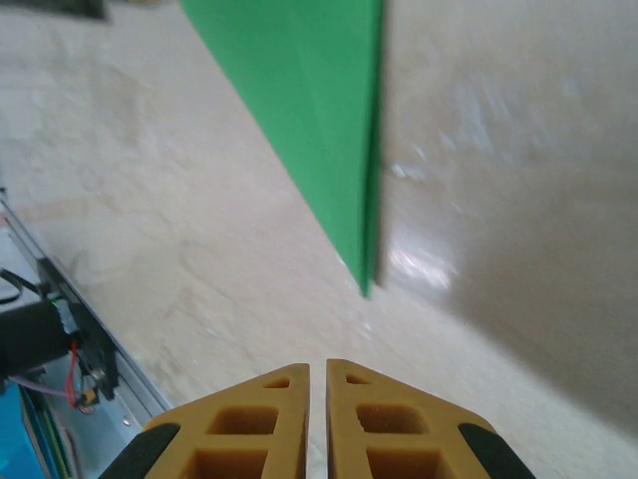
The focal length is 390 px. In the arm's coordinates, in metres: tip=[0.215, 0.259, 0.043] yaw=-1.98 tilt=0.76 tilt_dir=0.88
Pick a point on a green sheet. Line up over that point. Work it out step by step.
Green sheet: at (300, 59)
Spot straight below the gripper: (399, 325)
Error right in the picture ≈ -0.038 m
Error up in the picture ≈ 0.078 m
Picture right, in the arm's axes = (cos(yaw), sin(yaw)) = (cos(-1.98), sin(-1.98)) = (-0.398, -0.917)
Picture up, in the arm's axes = (-sin(yaw), cos(yaw)) = (0.917, -0.398)
Move = error right * picture right + error up * picture up = -0.038 * (-0.398, -0.917) + 0.078 * (0.917, -0.398) = (0.087, 0.004) m
Goal = tip + move = (0.215, 0.259) + (0.087, 0.004) = (0.302, 0.263) m
Distance to move = sqrt(0.087^2 + 0.004^2) = 0.087 m
Lined up before moving (within 0.02 m)? 0.087 >= 0.02, so no
